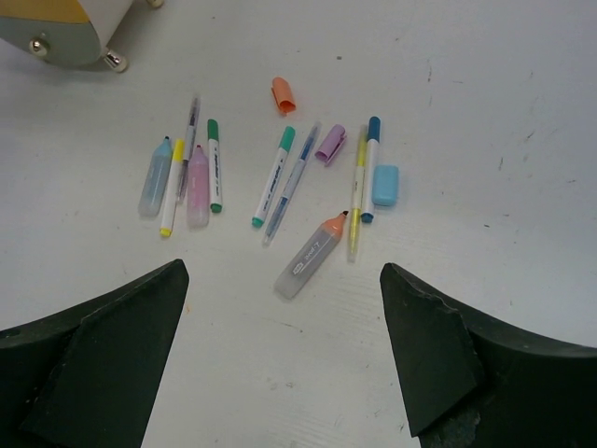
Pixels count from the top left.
Prompt: is the spot at x=144, y=20 behind the spot at x=572, y=289 depth-wise
Return a boolean.
Response: true

Prompt: is the spot at x=32, y=243 behind the spot at x=358, y=431 depth-wise
Return a boolean.
Response: true

Prompt: is the spot at x=483, y=278 behind the spot at x=202, y=26 depth-wise
Return a boolean.
Response: false

Prompt: I need to know if the spot at x=519, y=233 is closer than 0.5 m to the camera. Return a boolean.
Response: true

Prompt: How long would a straight line from the spot at x=202, y=26 to the spot at x=519, y=233 be?
Response: I get 0.487 m.

